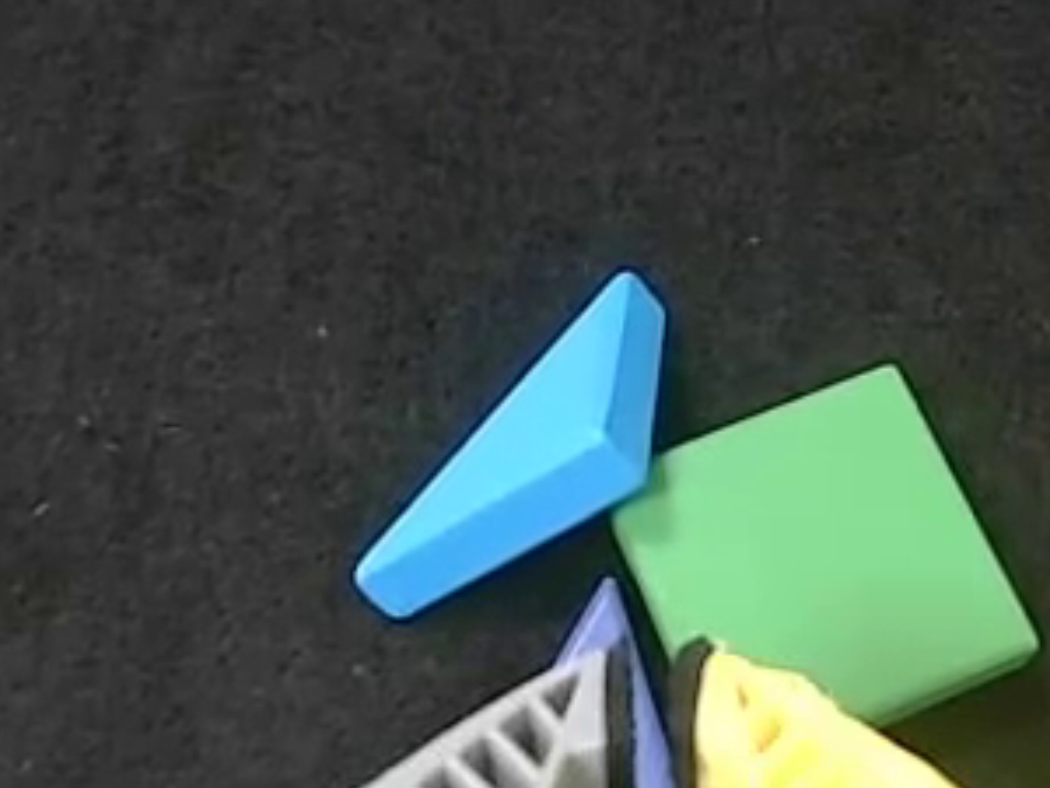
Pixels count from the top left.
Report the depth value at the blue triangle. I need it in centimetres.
16.5 centimeters.
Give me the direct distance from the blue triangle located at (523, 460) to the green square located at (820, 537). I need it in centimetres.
3.2 centimeters.
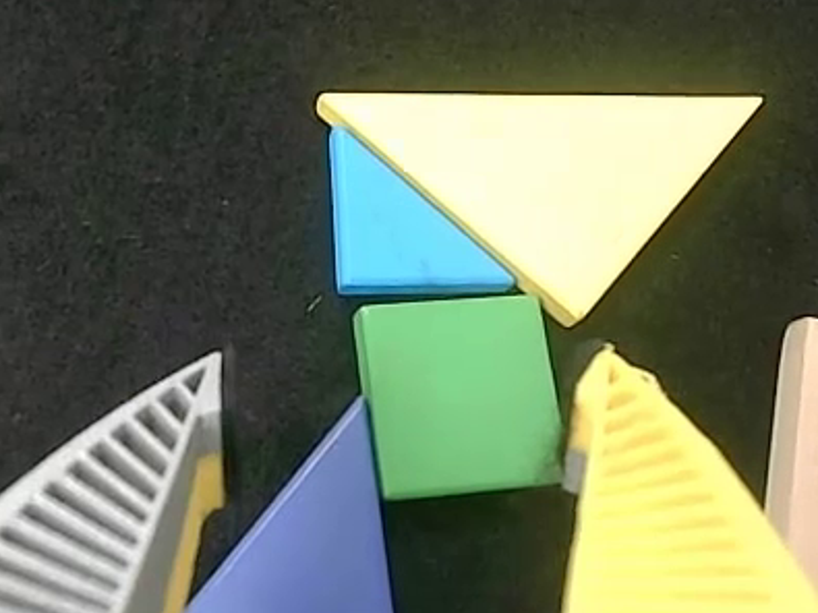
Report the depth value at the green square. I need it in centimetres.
17.3 centimeters.
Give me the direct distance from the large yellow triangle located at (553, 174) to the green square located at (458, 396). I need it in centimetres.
5.1 centimeters.
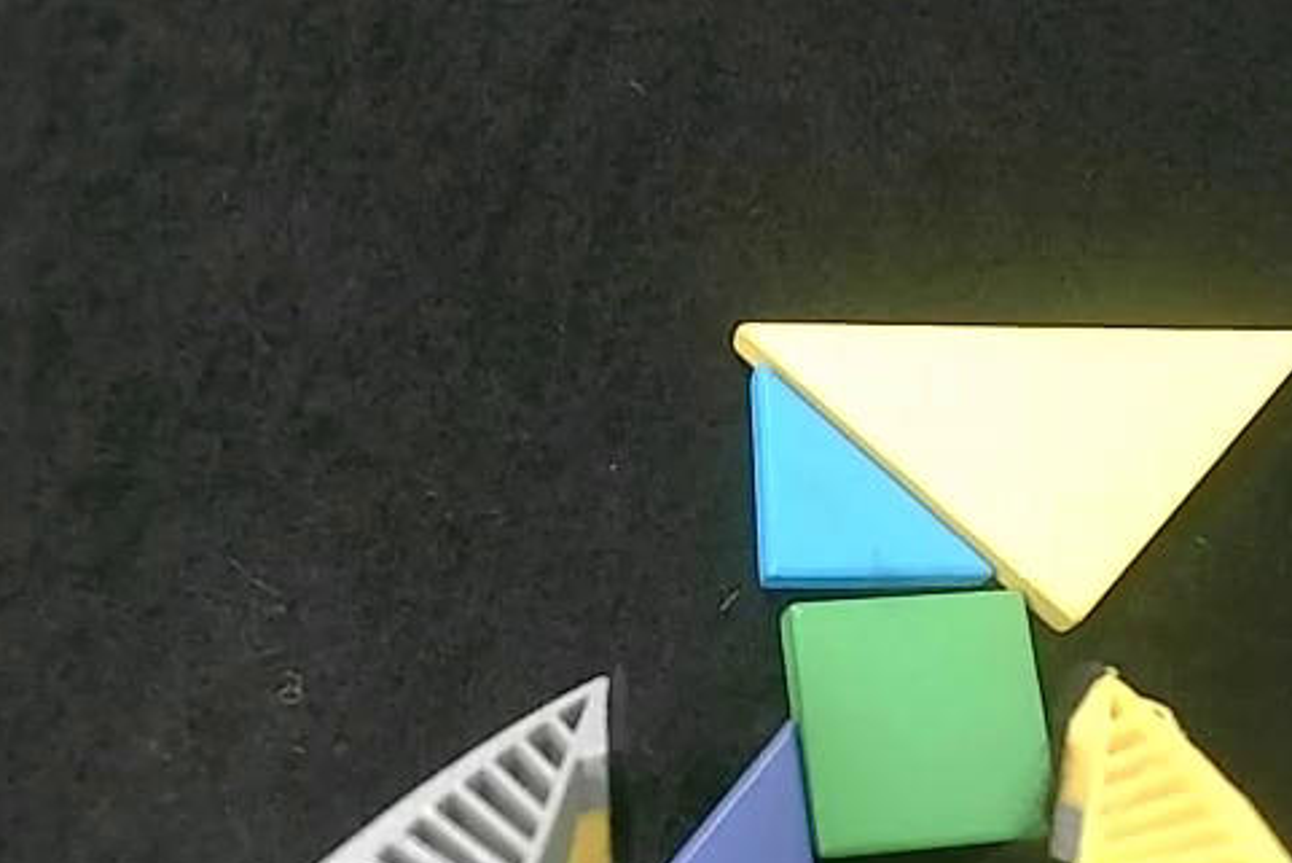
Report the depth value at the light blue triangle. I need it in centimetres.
18.3 centimeters.
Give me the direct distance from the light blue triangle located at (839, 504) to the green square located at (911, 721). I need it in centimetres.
3.4 centimeters.
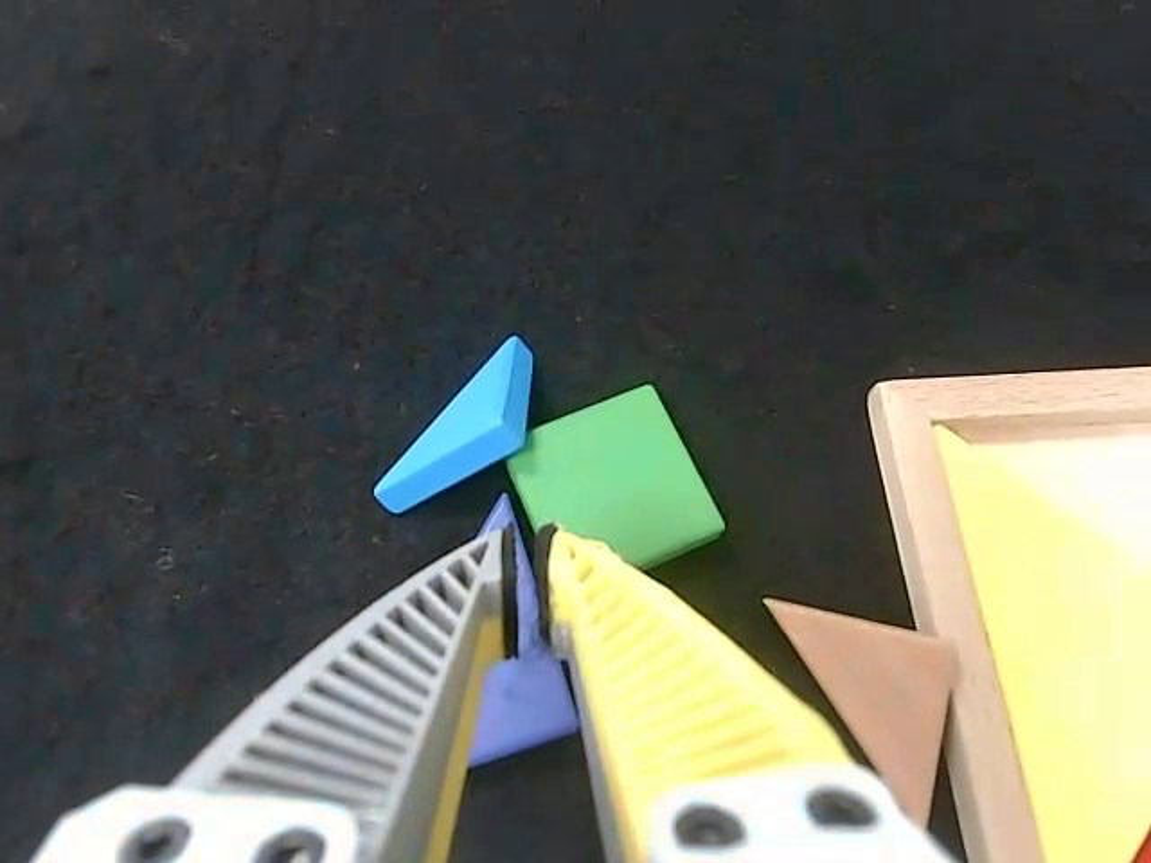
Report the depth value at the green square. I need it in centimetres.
16.7 centimeters.
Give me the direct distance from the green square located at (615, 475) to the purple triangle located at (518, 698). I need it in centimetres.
4.7 centimeters.
